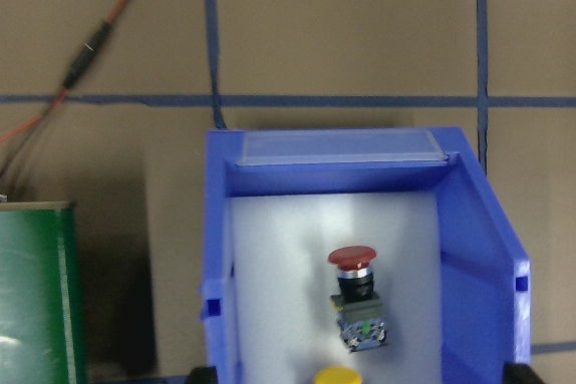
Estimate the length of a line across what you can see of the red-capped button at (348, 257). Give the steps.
Physical size ≈ 3.6 cm
Endpoints: (328, 261), (375, 254)
Size in the image = sqrt((375 - 328)^2 + (261 - 254)^2) = 48 px
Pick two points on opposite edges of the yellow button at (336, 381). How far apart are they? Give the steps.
Physical size ≈ 3.8 cm
Endpoints: (313, 381), (361, 381)
Size in the image = 361 - 313 = 48 px
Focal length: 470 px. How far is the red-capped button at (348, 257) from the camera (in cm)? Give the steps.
Depth = focal length * physical size / size in the image = 470 * 3.6 / 48 = 35.2 cm
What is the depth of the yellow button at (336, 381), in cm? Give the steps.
Depth = focal length * physical size / size in the image = 470 * 3.8 / 48 = 37.2 cm
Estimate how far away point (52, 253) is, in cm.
31.4
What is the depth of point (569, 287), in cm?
45.0
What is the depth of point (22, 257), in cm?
31.0
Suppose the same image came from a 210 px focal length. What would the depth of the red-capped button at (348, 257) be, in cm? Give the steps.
Depth = focal length * physical size / size in the image = 210 * 3.6 / 48 = 15.8 cm
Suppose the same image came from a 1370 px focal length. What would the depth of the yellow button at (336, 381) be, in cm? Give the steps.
Depth = focal length * physical size / size in the image = 1370 * 3.8 / 48 = 108.5 cm
